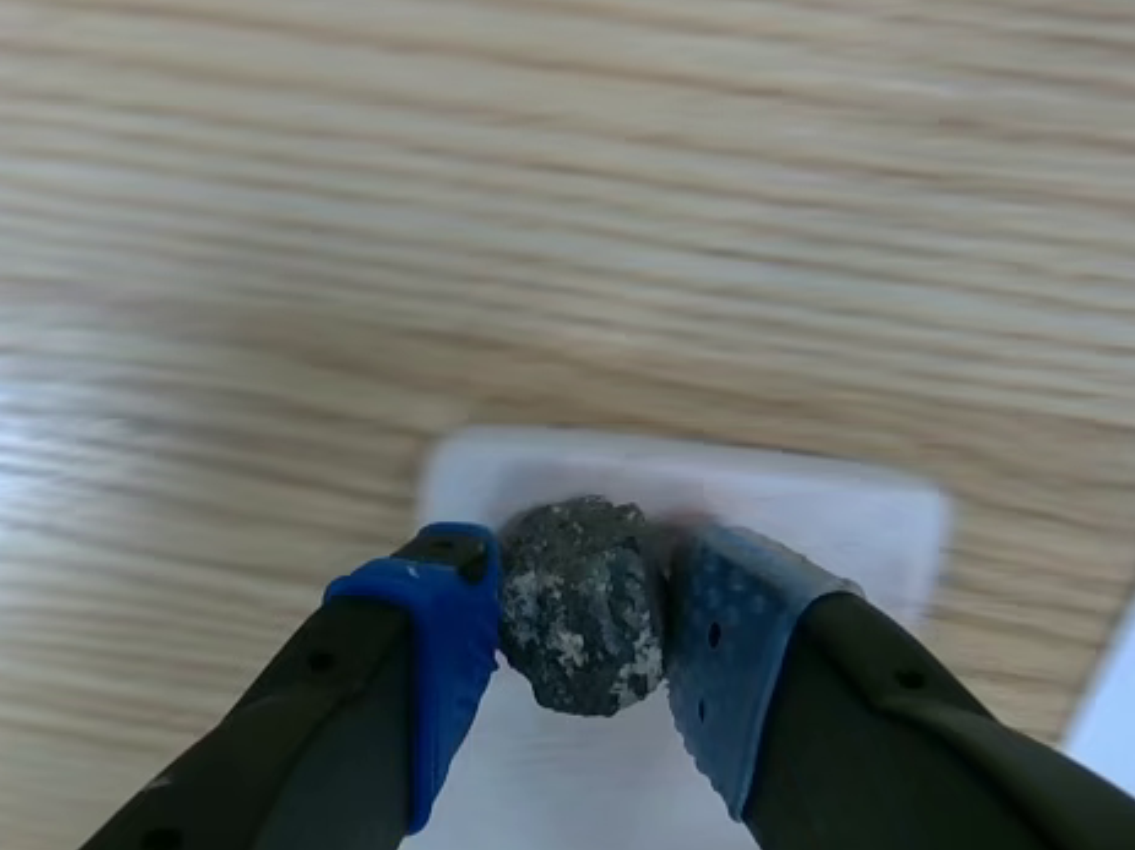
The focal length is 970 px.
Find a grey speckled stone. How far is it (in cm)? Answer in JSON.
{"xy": [584, 606], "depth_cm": 12.8}
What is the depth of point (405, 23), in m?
0.103
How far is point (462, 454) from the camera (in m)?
0.124
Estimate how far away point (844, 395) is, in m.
0.118
